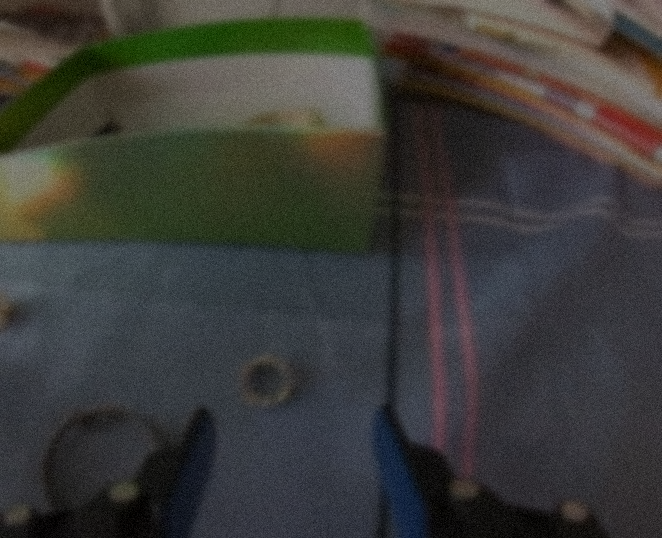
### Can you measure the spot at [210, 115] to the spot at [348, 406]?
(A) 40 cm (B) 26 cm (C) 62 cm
(B)

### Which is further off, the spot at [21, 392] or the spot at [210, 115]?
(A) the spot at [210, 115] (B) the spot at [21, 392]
(A)

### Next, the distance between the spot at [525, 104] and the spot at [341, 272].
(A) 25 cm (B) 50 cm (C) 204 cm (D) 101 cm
(A)

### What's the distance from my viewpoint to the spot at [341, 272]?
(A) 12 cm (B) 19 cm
(B)

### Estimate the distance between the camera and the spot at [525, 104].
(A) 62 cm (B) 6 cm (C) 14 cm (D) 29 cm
(D)

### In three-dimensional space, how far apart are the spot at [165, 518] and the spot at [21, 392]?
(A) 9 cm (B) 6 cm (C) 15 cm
(C)

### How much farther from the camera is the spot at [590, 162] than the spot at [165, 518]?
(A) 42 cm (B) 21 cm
(B)

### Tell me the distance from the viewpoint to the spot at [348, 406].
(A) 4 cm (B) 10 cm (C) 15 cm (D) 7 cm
(C)

